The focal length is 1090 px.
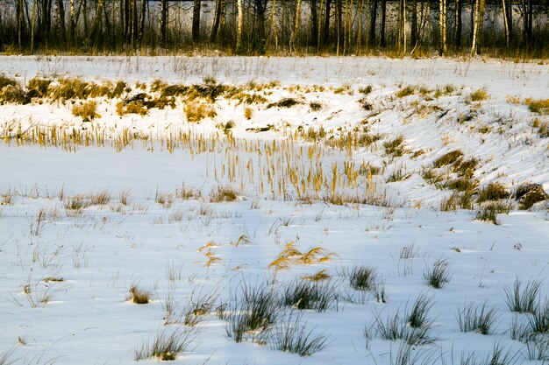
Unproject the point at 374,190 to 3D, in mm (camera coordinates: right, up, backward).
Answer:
(1638, -129, -17781)

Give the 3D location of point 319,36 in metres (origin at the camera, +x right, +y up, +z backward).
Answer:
(1.92, 6.23, -46.34)

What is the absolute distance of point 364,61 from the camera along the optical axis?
1553 inches

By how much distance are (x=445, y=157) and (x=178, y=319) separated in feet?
45.6

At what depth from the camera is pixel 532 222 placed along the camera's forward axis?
12.1 metres

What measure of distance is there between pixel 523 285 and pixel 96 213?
610cm

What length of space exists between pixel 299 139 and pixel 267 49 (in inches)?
644

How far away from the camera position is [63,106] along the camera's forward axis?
105ft

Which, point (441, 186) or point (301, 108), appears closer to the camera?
point (441, 186)

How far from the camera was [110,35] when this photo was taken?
50062mm

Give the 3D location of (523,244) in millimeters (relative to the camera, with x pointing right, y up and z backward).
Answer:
(2371, -594, -10391)

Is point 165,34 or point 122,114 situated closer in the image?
point 122,114

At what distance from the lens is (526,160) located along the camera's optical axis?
17.1 meters

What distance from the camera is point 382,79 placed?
32.4 m

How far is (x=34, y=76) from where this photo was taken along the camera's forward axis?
3350cm

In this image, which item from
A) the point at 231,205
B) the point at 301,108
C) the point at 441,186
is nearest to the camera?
the point at 231,205

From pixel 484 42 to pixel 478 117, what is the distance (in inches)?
1241

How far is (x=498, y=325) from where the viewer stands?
6.53 meters

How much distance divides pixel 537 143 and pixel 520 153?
0.36 metres

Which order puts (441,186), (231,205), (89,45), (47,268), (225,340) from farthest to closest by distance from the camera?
(89,45) > (441,186) > (231,205) > (47,268) > (225,340)

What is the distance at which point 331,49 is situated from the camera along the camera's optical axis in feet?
148

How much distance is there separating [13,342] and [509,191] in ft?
36.3

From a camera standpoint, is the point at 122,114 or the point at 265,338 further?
the point at 122,114
